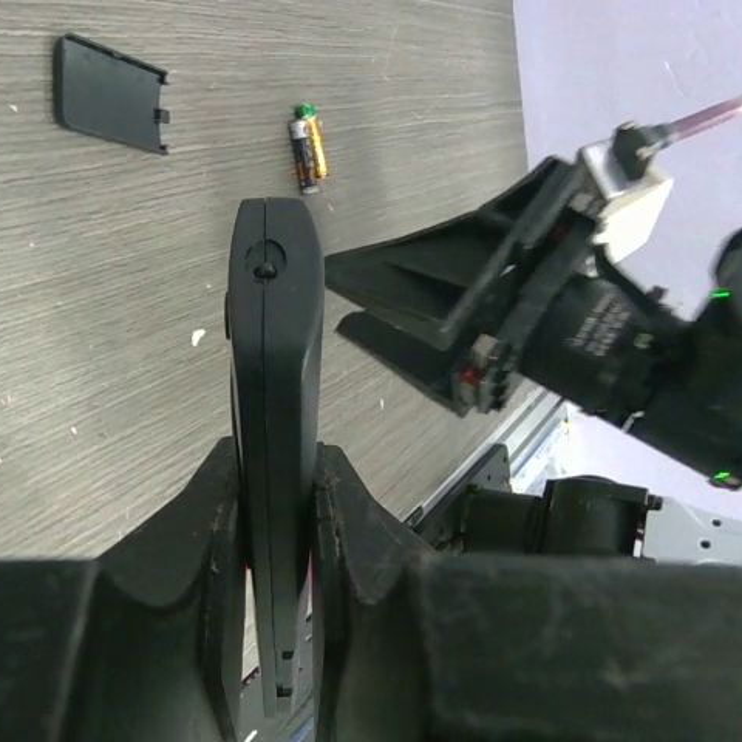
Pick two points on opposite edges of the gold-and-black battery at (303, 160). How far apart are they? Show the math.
Physical size ≈ 4.3 cm
Opposite edges: (297, 119), (309, 194)
Apparent size = √((309 - 297)² + (194 - 119)²) = 76 px
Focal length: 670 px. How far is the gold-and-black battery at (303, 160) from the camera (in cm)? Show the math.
Distance from the camera = focal length × physical size / apparent size = 670 × 4.3 / 76 = 37.9 cm
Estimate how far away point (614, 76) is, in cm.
65.8
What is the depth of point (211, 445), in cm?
34.8
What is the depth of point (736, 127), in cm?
61.8
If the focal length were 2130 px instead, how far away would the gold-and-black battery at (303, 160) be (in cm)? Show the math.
Distance from the camera = focal length × physical size / apparent size = 2130 × 4.3 / 76 = 120.5 cm
